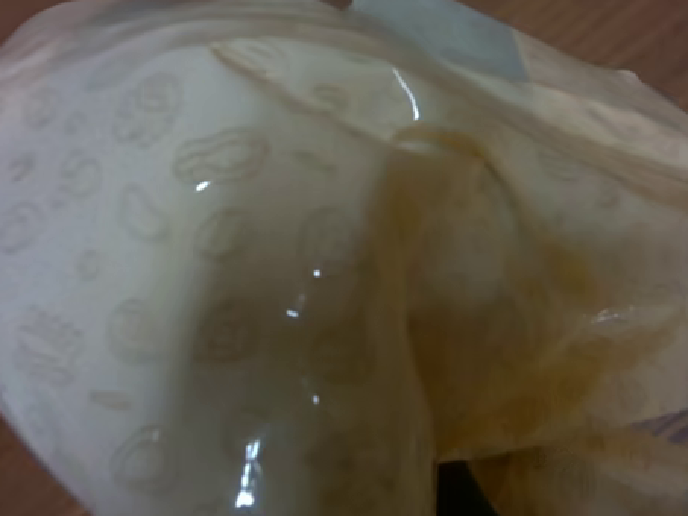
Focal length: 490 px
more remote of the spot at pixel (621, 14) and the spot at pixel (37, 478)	spot at pixel (37, 478)
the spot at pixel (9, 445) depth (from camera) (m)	0.39
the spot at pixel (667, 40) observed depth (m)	0.29
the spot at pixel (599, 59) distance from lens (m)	0.30
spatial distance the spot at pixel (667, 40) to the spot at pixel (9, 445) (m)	0.55
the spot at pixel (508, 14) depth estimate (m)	0.32
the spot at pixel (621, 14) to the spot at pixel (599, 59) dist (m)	0.03
